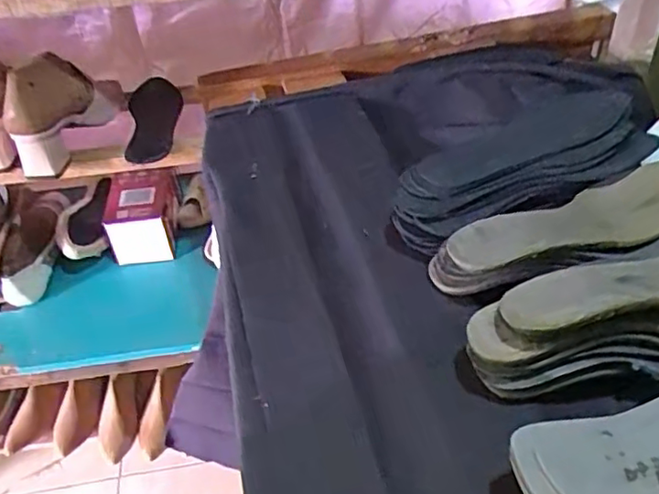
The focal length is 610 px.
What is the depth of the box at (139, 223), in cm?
102.1
